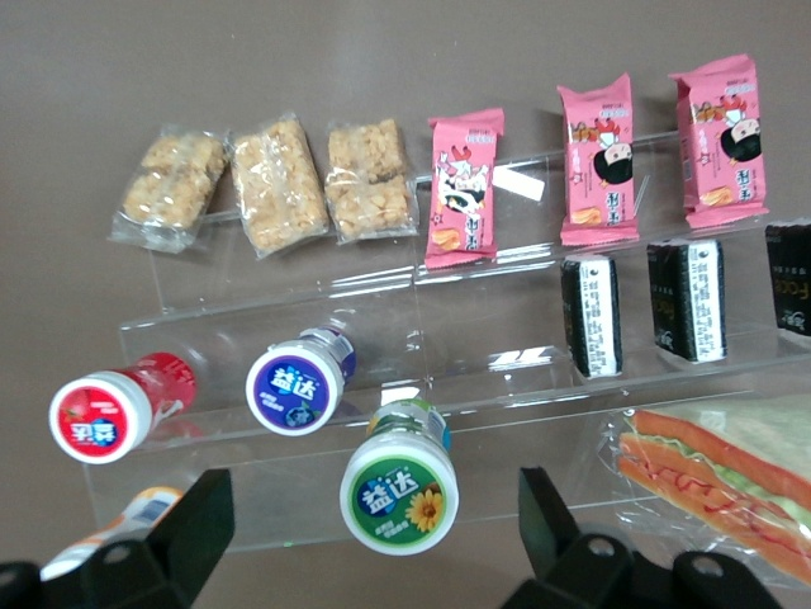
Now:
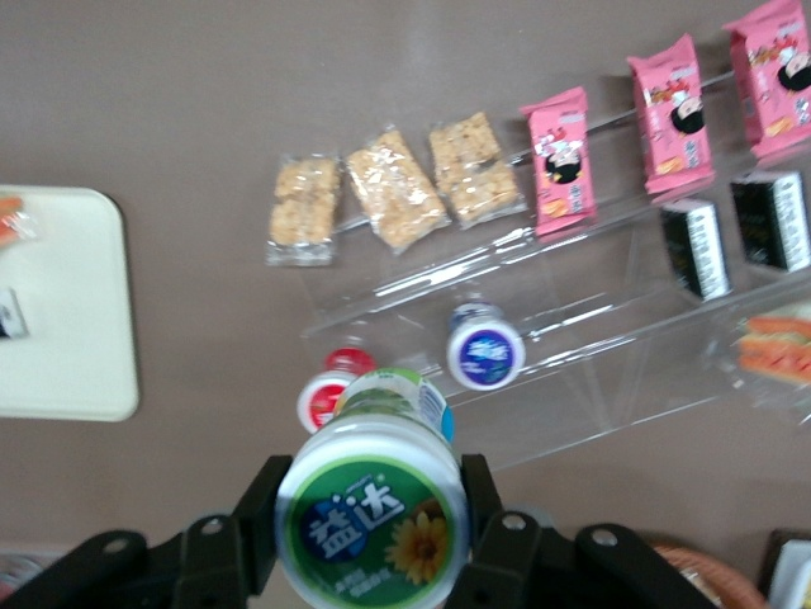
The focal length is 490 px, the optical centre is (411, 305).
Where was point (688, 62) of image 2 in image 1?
[621, 102]
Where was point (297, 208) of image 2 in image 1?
[159, 183]
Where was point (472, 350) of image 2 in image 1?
[276, 379]
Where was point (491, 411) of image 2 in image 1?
hidden
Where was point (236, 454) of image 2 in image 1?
[44, 461]
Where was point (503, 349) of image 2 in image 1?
[309, 386]
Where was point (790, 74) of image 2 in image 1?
[735, 139]
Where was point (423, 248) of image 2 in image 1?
[304, 260]
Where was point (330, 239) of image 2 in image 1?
[184, 224]
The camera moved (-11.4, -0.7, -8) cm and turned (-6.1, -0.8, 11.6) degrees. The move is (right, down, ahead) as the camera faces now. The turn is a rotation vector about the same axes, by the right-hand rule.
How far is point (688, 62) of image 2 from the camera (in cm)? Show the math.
Same point in image 1: (621, 102)
Lens distortion: small
Corrected for the turn = (621, 102) rotated by (6.1, 0.8, -11.6) degrees = (588, -6)
Disparity in x = 588 - 688 = -100 px
Pixels from centre = 588 - 411 = 177 px
Depth = (focal length · move right - pixels from centre · move ahead) / disparity = (490 · (-11.4) - 177 · (-8)) / (-100) = (-5586 - (-1416)) / (-100) = -4170 / (-100) = 41.7 cm
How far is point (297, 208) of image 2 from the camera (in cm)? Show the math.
Same point in image 1: (159, 183)
Lens distortion: small
Corrected for the turn = (159, 183) rotated by (6.1, 0.8, -11.6) degrees = (136, 182)
Disparity in x = 136 - 297 = -161 px
Pixels from centre = 136 - 411 = -275 px
Depth = (focal length · move right - pixels from centre · move ahead) / disparity = (490 · (-11.4) - (-275) · (-8)) / (-161) = (-5586 - 2200) / (-161) = -7786 / (-161) = 48.4 cm
